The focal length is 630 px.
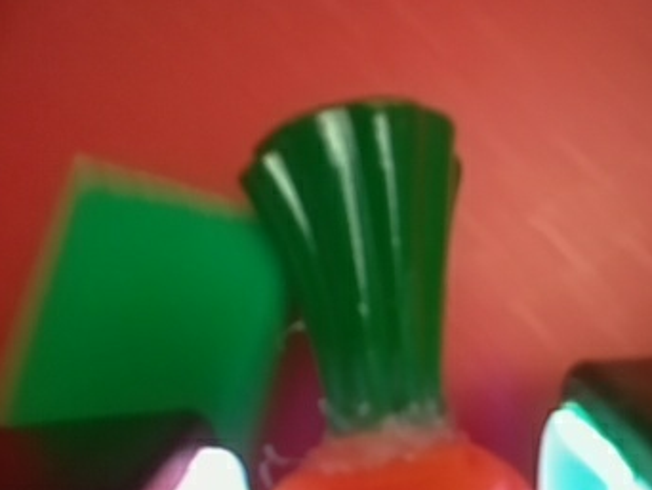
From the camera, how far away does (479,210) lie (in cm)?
8.8

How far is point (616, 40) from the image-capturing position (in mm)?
88

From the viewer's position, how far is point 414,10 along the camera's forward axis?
0.305 ft

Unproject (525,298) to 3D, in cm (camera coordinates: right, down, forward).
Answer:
(2.8, 0.8, 8.6)

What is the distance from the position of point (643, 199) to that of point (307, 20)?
5.6cm

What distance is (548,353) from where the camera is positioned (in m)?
0.085

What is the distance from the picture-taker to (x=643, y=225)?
0.085 meters

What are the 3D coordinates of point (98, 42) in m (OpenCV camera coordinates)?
(-0.035, -0.031, 0.099)

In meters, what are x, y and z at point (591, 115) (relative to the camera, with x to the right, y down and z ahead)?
(0.038, -0.019, 0.087)

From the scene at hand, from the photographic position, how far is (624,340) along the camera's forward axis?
0.083 meters

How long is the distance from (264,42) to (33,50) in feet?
0.120

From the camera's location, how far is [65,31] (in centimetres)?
10.0

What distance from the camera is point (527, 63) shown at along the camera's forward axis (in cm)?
9.0

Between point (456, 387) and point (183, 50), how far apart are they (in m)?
0.064

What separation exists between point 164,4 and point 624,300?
8.1cm

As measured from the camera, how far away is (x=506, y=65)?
9.0cm
